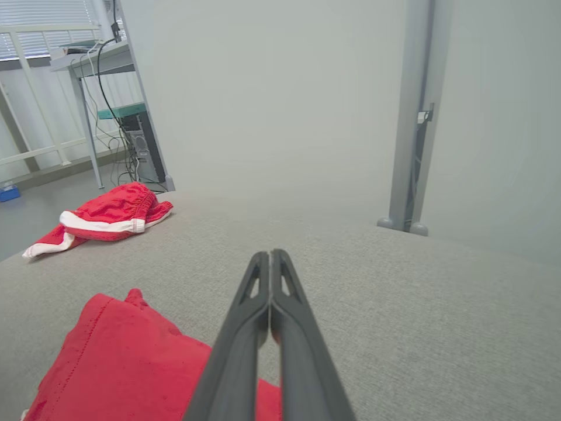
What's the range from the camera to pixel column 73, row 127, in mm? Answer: 2486 mm
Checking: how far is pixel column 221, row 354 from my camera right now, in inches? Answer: 2.4 in
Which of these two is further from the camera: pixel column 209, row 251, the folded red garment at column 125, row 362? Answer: pixel column 209, row 251
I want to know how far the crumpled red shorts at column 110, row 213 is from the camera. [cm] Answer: 46.6 cm
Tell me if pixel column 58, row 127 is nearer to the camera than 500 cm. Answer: yes
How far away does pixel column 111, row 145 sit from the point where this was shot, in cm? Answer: 258.2 cm
